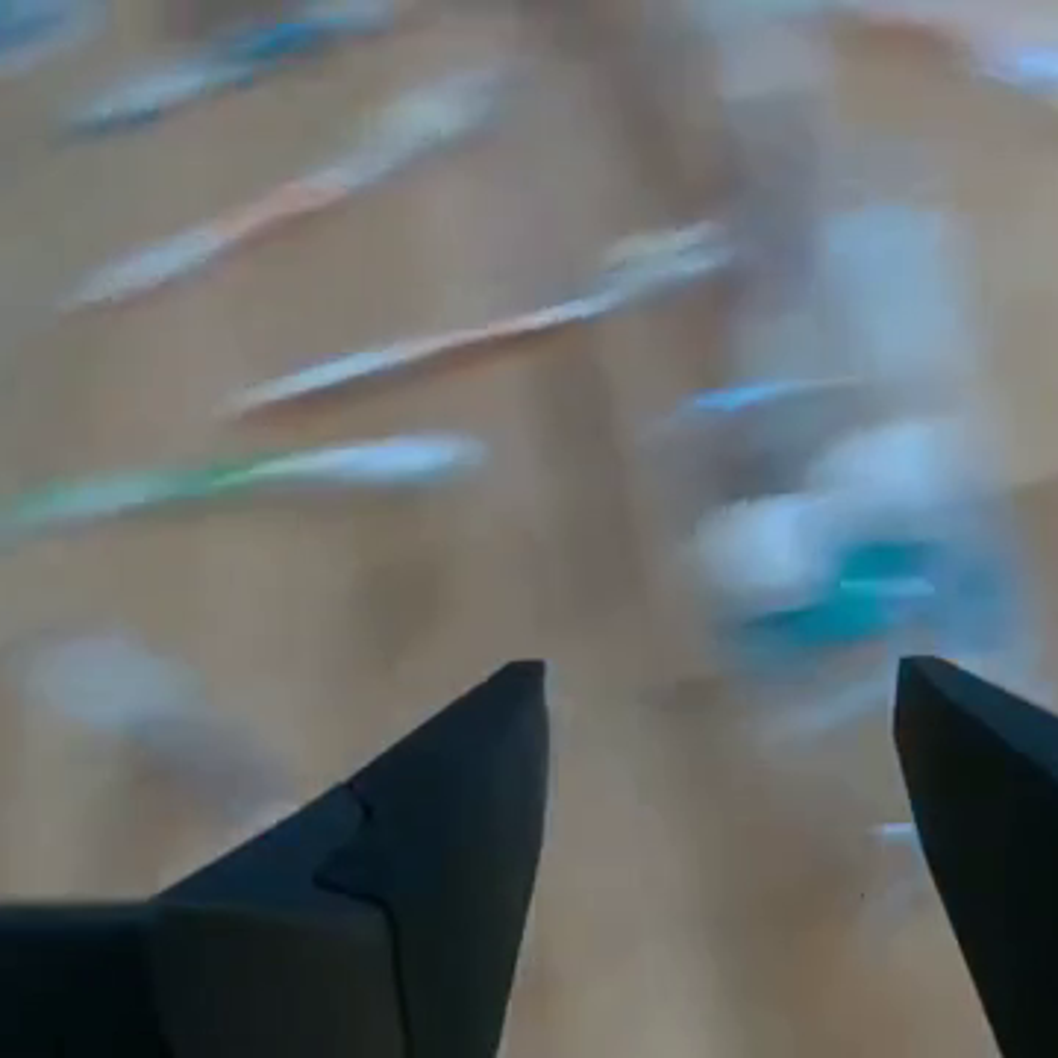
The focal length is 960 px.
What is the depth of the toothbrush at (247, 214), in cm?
40.1
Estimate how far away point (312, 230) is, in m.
0.391
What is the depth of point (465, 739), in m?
0.082
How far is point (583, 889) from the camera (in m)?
0.282
